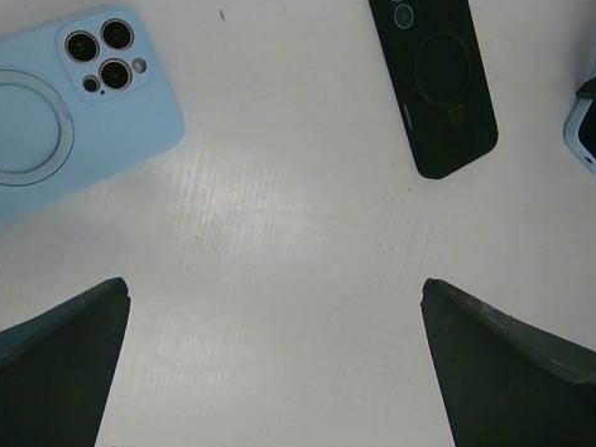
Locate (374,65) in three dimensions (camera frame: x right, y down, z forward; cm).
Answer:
(5.1, -10.6, 33.5)

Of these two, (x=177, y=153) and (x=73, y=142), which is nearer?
(x=73, y=142)

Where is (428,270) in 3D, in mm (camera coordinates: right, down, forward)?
(100, 36, 383)

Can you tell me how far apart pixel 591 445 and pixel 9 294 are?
0.270 metres

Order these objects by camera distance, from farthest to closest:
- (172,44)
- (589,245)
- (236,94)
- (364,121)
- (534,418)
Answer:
(589,245), (364,121), (236,94), (172,44), (534,418)

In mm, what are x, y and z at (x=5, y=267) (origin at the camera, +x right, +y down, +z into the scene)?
(-154, 23, 253)

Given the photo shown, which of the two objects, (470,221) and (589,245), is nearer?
(470,221)

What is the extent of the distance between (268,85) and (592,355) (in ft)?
0.823

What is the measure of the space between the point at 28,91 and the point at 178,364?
176 millimetres

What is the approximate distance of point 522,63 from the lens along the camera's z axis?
0.395 m

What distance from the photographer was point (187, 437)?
31.4cm

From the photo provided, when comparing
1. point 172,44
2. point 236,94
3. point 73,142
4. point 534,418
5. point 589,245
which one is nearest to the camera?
point 534,418

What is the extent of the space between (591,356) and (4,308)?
26.8cm

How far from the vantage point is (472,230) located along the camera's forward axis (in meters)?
0.398

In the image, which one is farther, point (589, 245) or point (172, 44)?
point (589, 245)

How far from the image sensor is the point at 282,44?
0.997 ft

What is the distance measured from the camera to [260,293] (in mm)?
322

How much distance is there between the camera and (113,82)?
25.4 centimetres

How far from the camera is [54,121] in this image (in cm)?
24.4

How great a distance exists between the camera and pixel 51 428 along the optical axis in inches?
3.84

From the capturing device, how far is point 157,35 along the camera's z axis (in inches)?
10.67

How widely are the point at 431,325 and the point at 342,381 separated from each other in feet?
0.778

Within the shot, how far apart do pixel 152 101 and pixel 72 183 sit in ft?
0.199
